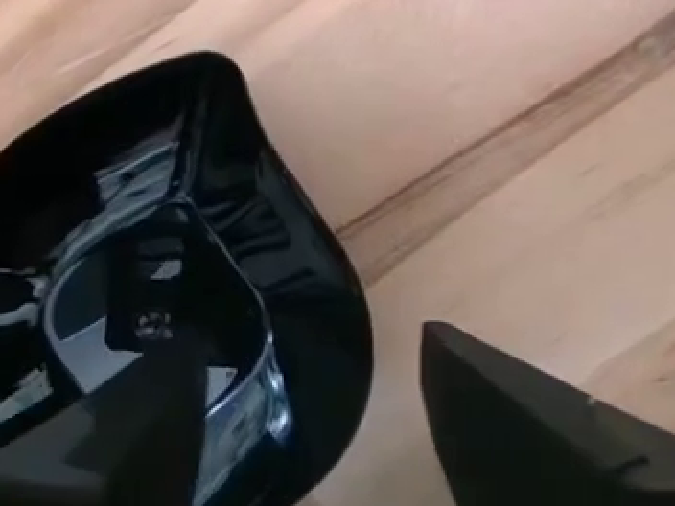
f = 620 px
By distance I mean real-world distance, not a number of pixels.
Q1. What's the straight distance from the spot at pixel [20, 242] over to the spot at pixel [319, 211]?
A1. about 6.0 centimetres

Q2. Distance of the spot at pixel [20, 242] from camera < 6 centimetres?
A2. no

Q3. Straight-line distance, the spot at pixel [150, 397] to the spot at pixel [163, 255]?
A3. about 5.2 centimetres

